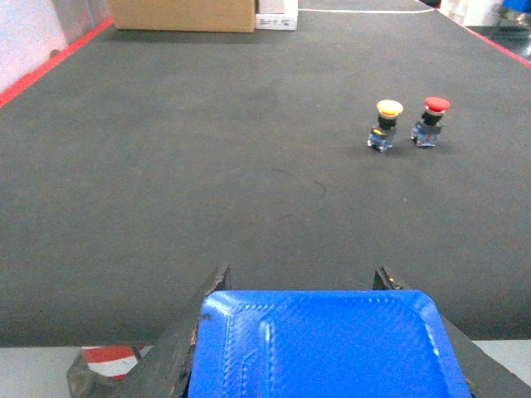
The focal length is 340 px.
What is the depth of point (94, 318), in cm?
34.2
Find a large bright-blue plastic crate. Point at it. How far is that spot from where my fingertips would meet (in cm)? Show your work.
Where the fingertips would meet: at (302, 283), depth ≈ 10.0 cm
Large bright-blue plastic crate: at (271, 344), depth ≈ 6.0 cm
Forward = object depth - fingertip depth = 6.0 - 10.0 = -4.0 cm
Right of the fingertips ≈ -0.9 cm
Down from the fingertips ≈ 0.2 cm
Total distance = √(forward² + right² + down²) = √((-4.0)² + (-0.9)² + 0.2²) = 4.1 cm
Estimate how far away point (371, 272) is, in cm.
38.3
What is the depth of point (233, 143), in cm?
58.7
